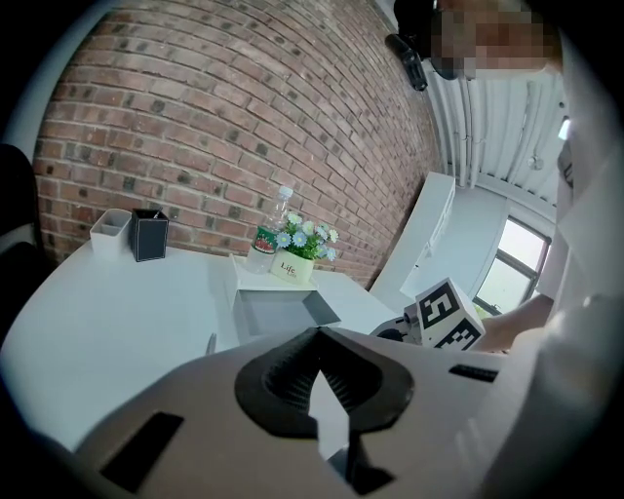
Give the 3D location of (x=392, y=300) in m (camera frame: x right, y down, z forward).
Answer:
(0.701, 0.445, 1.205)

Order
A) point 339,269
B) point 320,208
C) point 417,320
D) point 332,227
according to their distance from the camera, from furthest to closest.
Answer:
point 339,269
point 332,227
point 320,208
point 417,320

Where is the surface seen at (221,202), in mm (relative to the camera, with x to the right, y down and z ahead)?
(-312, -166, 430)

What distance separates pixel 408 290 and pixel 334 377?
1.461m

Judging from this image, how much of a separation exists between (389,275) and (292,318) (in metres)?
1.181

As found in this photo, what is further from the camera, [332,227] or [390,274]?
[390,274]

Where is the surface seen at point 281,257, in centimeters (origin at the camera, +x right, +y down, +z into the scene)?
(-9.1, 1.6, 38.7)

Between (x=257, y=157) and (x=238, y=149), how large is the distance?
0.070 m

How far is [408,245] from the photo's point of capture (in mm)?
1195

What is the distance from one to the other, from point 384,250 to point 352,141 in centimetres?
101.4

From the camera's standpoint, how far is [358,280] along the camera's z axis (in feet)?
4.125

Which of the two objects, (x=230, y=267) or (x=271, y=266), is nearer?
(x=230, y=267)

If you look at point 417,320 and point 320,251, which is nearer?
point 417,320

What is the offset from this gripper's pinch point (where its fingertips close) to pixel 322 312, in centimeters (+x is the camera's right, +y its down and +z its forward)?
(1.2, 11.9, 28.8)

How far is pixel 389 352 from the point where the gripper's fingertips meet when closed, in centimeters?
5.6

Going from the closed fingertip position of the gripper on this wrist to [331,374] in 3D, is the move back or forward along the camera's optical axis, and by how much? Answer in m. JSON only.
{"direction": "back", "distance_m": 0.023}

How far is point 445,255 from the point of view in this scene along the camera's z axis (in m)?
1.649

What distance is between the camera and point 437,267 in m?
1.691

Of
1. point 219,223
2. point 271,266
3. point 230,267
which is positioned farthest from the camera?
point 219,223

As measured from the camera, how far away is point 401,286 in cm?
117.9

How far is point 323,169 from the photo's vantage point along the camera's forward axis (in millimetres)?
592

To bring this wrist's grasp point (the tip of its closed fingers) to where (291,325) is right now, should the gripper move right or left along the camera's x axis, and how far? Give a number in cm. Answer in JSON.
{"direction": "left", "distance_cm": 6.7}

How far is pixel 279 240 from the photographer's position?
1.132ft

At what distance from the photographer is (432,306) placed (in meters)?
0.151

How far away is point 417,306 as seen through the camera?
17.6cm

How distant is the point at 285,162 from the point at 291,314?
0.517m

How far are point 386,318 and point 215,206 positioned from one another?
81.7 cm
